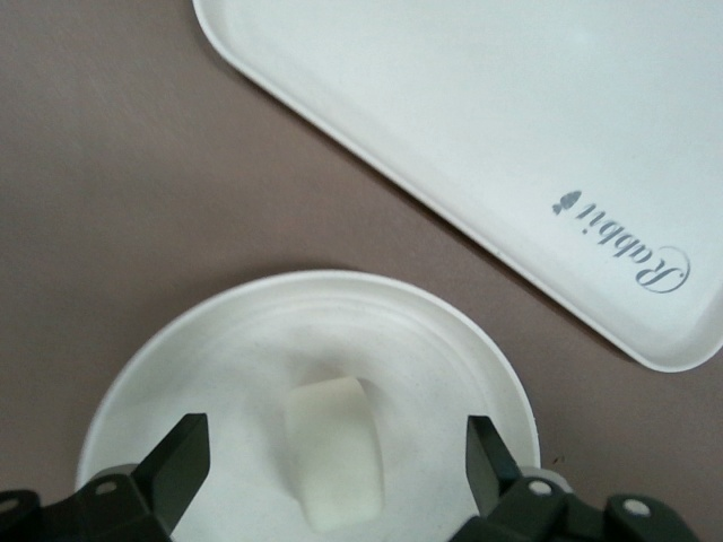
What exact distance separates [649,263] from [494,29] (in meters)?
0.14

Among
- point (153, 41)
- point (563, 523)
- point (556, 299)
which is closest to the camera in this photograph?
point (563, 523)

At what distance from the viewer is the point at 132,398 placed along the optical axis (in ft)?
0.59

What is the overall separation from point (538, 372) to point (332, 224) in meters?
0.13

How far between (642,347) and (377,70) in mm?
196

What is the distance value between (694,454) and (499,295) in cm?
15.4

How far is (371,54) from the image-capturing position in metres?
0.19

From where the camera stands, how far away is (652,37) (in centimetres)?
21.3

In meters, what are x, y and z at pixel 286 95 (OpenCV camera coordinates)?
(-0.034, -0.077, 0.187)

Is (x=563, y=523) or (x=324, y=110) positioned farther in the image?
(x=324, y=110)

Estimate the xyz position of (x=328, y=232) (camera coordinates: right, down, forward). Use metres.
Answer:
(-0.017, -0.020, 0.201)

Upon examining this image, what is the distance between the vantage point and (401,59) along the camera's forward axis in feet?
0.64

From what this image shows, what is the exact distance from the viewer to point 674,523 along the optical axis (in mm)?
92

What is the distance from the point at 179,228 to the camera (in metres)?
0.19

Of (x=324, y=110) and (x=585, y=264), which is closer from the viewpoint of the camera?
(x=324, y=110)

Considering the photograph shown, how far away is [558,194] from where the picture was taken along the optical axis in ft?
0.71

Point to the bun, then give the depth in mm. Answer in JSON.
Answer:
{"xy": [333, 468], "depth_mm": 169}

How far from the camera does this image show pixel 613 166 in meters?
0.22
